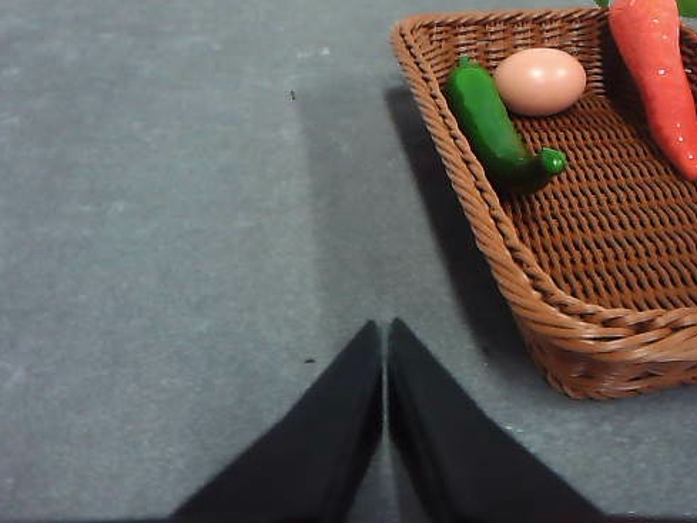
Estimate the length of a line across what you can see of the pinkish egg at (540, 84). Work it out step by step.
Physical size ≈ 4.3 cm
Opposite edges: (536, 49), (544, 114)
Size in pixels = √((544 − 536)² + (114 − 49)²) = 65 px
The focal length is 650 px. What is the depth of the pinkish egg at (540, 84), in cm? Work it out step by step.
Depth = focal length × physical size / size in pixels = 650 × 4.3 / 65 = 43.0 cm
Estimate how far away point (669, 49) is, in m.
0.401
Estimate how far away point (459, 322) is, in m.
0.293
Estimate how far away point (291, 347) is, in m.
0.280
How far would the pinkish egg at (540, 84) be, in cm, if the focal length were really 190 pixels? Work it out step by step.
Depth = focal length × physical size / size in pixels = 190 × 4.3 / 65 = 12.6 cm
